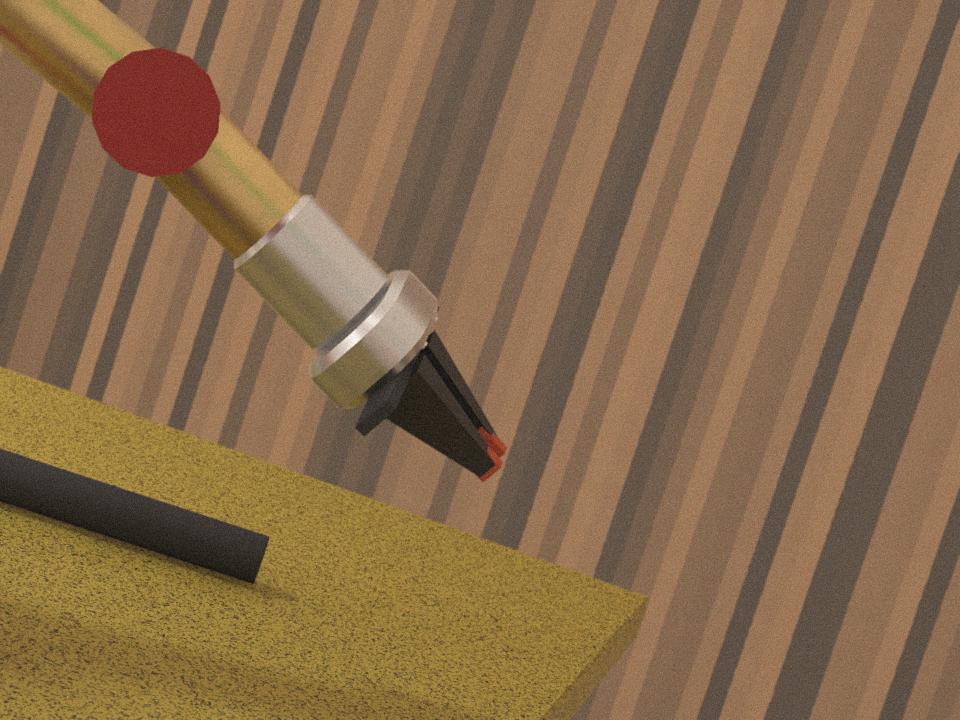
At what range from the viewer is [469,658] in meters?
1.228

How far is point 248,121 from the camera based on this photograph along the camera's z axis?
3.908m

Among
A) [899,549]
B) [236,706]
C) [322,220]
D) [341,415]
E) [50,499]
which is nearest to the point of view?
[236,706]

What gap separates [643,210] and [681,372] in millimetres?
249

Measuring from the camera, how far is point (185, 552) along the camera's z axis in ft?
4.000

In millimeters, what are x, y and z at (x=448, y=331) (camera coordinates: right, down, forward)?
(-48, -44, 3773)

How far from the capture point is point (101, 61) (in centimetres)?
105.3

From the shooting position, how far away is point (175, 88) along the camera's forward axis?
1049mm

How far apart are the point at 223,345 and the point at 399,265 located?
0.325 metres

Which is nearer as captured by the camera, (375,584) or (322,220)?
(322,220)

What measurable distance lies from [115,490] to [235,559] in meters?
0.069

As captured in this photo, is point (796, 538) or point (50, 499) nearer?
point (50, 499)

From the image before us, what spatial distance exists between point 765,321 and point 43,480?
8.091ft

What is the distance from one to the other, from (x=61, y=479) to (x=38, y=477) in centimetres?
1.1

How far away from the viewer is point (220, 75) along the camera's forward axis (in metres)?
3.929

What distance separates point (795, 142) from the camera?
3.592m

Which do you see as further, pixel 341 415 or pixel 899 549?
pixel 341 415

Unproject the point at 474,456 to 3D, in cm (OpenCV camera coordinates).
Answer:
(-0.2, 4.3, 109.9)

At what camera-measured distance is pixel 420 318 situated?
1082 mm

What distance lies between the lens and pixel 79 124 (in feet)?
13.177

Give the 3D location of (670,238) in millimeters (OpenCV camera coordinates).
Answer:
(283, -180, 3654)

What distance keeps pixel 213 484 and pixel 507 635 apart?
255mm

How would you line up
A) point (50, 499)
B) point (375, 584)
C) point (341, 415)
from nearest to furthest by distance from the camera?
point (50, 499) → point (375, 584) → point (341, 415)
